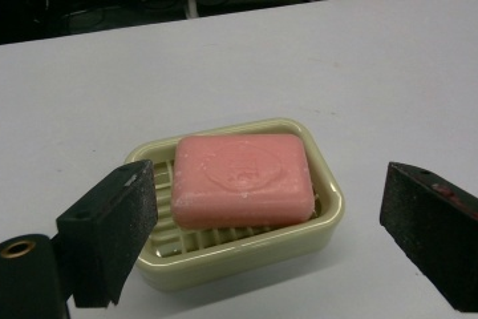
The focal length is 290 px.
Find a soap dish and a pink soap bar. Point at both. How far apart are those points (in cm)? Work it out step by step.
Soap dish: pixel (187, 257), depth ≈ 14.4 cm
Pink soap bar: pixel (240, 186), depth ≈ 15.3 cm
Gap in the image plane ≈ 4.4 cm
Depth gap = 15.3 − 14.4 = 0.9 cm
Total distance = √(gap in the image plane² + depth gap²) = √(4.4² + 0.9²) = 4.5 cm
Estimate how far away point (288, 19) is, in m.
0.338
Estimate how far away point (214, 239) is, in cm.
16.0
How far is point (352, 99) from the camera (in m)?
0.261
